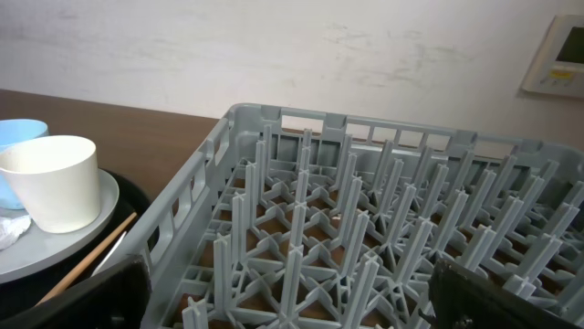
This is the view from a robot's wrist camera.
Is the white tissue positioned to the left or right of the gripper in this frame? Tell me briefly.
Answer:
left
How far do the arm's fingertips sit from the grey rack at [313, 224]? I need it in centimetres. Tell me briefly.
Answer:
About 26.1 cm from the grey rack.
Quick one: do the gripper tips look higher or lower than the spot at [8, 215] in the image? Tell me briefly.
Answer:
The gripper tips are lower in the image.
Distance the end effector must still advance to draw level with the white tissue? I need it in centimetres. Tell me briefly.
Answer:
The white tissue: 18.4 cm.
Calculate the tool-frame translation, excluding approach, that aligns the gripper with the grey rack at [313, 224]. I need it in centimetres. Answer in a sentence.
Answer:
It's 2.7 cm to the right and 14.0 cm down in the gripper's frame.
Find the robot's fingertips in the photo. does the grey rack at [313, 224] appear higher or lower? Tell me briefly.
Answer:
The grey rack at [313, 224] is higher in the photo.
